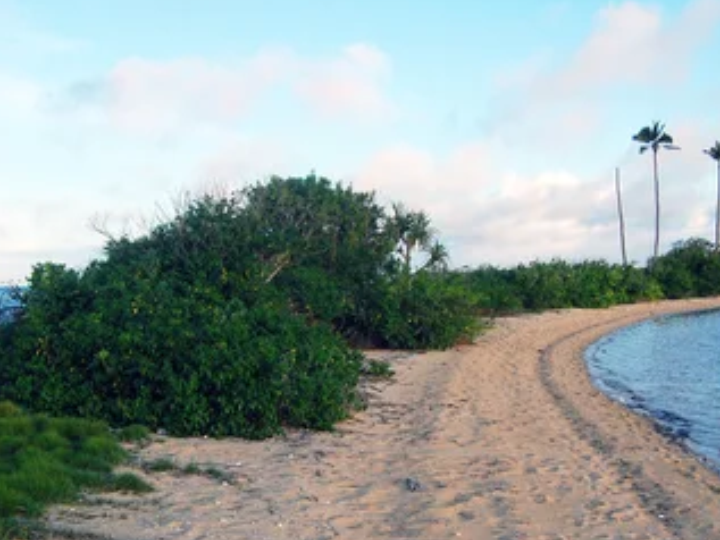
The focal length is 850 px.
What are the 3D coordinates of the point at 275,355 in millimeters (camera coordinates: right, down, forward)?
(-1055, 1078, 10702)

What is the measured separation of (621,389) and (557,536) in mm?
12370

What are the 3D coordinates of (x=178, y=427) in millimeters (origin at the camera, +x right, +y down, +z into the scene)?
(-2218, 1934, 10365)

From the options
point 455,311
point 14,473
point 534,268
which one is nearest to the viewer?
point 14,473

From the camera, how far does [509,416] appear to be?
13.4 meters

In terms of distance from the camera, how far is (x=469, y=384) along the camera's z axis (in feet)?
55.1

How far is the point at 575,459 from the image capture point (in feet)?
34.0

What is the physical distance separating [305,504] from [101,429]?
3.22 meters

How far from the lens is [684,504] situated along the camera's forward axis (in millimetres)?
8501

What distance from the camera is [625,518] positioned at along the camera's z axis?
785 centimetres

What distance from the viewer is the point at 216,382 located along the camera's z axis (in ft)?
34.2

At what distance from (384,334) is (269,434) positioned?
12.5 m

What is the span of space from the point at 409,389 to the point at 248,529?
9246 millimetres

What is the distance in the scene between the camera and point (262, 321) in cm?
1259

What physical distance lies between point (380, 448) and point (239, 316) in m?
2.93

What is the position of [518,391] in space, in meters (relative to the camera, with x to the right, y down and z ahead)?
(3.08, 2.36, 16.43)

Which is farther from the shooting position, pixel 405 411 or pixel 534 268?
pixel 534 268

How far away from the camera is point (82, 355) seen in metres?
11.2

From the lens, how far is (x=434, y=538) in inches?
269

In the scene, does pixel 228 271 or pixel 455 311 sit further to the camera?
pixel 455 311

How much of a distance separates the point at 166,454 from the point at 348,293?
12396 mm

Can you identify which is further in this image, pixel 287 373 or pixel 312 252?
pixel 312 252

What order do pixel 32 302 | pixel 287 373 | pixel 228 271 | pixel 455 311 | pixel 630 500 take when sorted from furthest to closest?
pixel 455 311 → pixel 228 271 → pixel 32 302 → pixel 287 373 → pixel 630 500
